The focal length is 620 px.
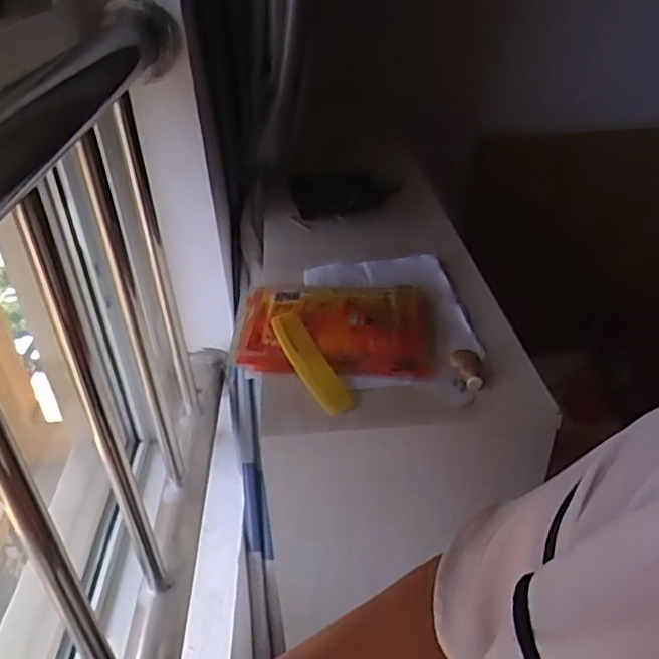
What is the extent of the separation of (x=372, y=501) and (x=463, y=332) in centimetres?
17.9

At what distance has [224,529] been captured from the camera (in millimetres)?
811

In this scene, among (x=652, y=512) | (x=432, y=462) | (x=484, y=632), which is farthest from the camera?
(x=432, y=462)

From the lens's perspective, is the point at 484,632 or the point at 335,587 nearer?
the point at 484,632

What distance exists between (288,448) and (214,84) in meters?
0.487

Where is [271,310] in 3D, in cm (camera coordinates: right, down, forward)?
(-5.6, -1.8, 59.7)

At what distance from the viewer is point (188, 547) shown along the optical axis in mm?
637

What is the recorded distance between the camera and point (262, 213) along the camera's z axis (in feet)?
2.818

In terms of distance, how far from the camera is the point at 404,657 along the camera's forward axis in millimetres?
348

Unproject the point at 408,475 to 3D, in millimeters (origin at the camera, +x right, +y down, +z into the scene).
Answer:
(63, 117, 499)

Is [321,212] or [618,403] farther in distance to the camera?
[618,403]

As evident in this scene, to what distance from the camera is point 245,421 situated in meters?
0.828

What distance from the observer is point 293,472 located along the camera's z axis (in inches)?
19.45

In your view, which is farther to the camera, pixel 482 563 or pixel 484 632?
pixel 482 563

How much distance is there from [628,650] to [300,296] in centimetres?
46.1

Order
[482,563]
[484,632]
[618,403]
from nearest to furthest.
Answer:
1. [484,632]
2. [482,563]
3. [618,403]

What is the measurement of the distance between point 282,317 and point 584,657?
391mm

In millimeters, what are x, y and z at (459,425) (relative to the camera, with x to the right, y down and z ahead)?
(102, 76, 488)

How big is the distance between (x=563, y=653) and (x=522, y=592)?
32 millimetres

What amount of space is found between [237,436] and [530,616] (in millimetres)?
637

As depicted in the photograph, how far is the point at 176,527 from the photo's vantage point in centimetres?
64.8

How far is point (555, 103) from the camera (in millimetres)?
1077

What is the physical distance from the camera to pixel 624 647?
0.203m
